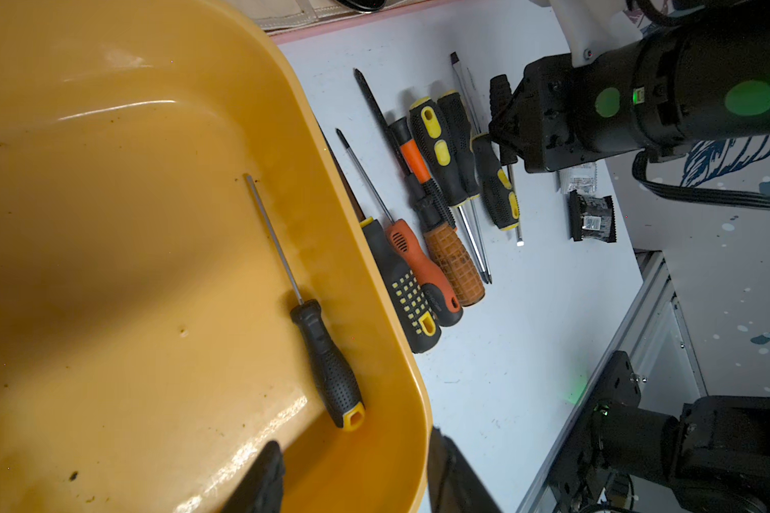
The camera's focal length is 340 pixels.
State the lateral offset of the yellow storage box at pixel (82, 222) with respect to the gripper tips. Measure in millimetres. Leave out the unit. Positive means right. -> -125
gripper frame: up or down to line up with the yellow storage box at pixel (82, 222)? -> up
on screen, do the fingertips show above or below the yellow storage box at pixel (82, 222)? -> below
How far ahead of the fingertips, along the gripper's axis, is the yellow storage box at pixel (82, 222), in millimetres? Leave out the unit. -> 84
